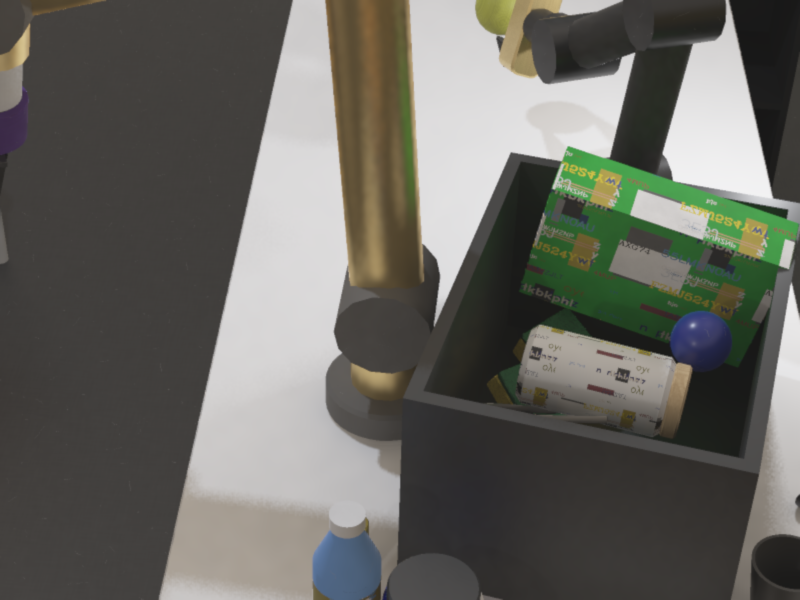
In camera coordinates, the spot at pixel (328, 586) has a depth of 4 ft.
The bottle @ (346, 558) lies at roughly 4 ft from the camera.
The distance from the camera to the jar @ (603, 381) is 5 ft.
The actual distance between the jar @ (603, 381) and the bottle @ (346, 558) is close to 1 ft.
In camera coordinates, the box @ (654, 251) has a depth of 5 ft.
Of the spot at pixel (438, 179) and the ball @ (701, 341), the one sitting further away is the spot at pixel (438, 179).
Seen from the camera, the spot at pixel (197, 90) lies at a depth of 11 ft.
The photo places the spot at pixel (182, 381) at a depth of 9 ft.
